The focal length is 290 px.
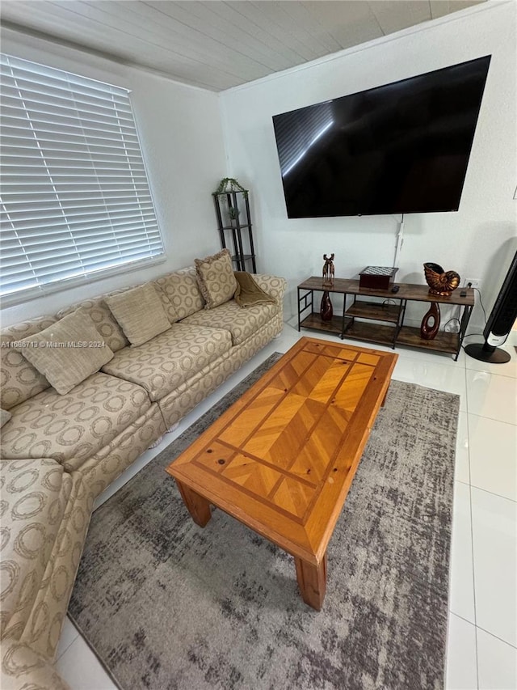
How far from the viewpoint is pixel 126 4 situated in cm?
157

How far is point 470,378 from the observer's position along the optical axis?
2.20 m

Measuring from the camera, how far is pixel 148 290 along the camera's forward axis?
236cm

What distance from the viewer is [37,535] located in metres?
1.04

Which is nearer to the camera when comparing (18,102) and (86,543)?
(86,543)

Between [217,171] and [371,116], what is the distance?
66.3 inches

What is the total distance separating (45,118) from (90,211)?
0.57 meters

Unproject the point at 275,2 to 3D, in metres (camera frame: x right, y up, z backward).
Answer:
(0.09, 1.96, -1.69)

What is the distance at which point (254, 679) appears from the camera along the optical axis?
948 millimetres

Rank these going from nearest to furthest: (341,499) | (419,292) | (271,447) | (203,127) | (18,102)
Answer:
(341,499) → (271,447) → (18,102) → (419,292) → (203,127)

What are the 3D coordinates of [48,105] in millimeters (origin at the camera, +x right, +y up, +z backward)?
(-1360, 1551, -1912)

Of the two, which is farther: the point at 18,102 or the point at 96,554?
the point at 18,102

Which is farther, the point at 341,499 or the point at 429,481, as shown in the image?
the point at 429,481

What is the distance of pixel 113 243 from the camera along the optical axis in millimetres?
2430

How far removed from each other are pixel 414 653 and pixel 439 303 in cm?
235

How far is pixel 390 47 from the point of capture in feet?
7.34

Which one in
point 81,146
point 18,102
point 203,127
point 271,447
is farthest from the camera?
point 203,127

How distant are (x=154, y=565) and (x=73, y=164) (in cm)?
253

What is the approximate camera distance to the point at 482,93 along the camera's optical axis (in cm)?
183

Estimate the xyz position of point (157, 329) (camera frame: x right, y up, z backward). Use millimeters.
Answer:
(-796, 121, -2314)

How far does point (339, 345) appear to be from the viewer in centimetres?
200

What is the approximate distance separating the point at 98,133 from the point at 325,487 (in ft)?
9.15

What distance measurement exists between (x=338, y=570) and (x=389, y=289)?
7.06 ft
